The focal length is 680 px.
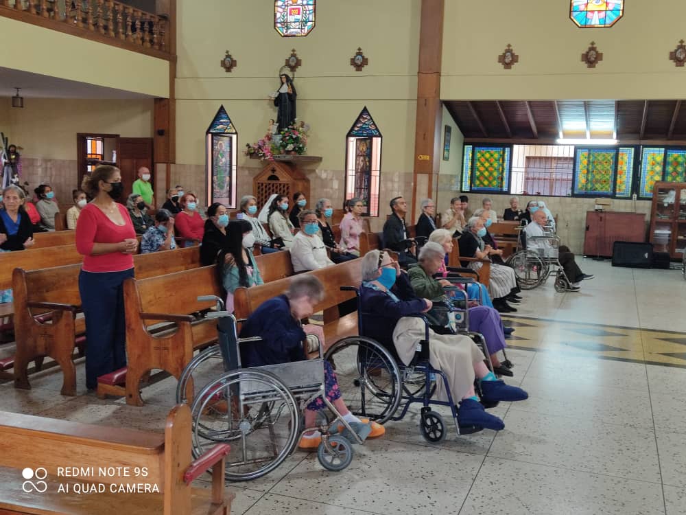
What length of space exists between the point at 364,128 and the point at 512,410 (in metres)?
9.16

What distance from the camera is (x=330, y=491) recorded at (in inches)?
129

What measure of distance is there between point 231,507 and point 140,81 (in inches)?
443

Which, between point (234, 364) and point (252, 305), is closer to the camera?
point (234, 364)

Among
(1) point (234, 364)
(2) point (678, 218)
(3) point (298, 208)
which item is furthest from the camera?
(2) point (678, 218)

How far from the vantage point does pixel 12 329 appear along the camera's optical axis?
18.6ft

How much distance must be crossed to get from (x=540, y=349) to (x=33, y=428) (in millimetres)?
5063

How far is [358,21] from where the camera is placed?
502 inches

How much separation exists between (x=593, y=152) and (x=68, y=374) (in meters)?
12.4

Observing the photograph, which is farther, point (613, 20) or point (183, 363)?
point (613, 20)

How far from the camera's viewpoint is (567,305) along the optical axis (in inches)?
334

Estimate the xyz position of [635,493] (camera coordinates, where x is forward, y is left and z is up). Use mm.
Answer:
(3377, -1458, -1174)

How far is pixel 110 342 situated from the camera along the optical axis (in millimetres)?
4586

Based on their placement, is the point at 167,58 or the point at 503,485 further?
the point at 167,58

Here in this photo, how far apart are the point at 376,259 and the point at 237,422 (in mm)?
1321

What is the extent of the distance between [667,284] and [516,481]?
331 inches

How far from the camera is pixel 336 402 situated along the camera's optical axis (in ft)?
12.0

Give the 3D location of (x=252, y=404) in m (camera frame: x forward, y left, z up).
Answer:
(3.39, 0.45, -0.74)

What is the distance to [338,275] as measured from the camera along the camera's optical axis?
18.2 feet

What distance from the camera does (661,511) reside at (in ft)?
10.5

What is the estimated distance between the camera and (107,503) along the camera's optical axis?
7.06 feet

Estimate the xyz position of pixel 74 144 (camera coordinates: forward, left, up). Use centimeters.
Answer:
(1496, 593, 249)

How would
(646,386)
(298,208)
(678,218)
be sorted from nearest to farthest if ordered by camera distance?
1. (646,386)
2. (298,208)
3. (678,218)
